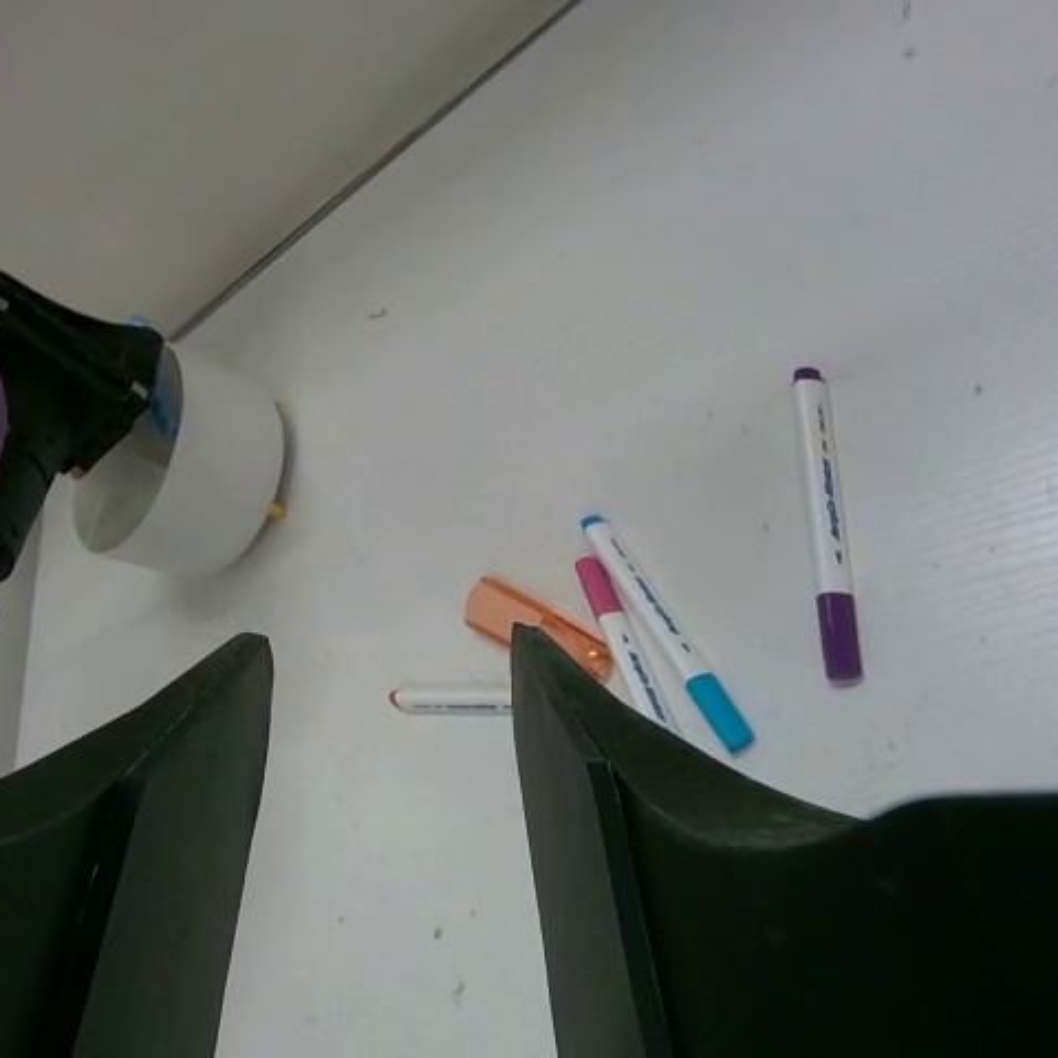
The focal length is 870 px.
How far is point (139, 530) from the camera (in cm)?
54.0
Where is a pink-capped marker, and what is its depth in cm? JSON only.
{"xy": [629, 655], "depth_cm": 37.2}
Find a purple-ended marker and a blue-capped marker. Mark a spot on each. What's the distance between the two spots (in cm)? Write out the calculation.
Purple-ended marker: at (810, 391), depth ≈ 34.4 cm
Blue-capped marker: at (633, 589), depth ≈ 37.8 cm
Gap in the image plane ≈ 10.2 cm
Depth gap = 37.8 - 34.4 = 3.4 cm
Straight-line distance = √(gap in the image plane² + depth gap²) = √(10.2² + 3.4²) = 10.8 cm
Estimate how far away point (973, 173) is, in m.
0.33
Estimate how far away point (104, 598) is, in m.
0.76
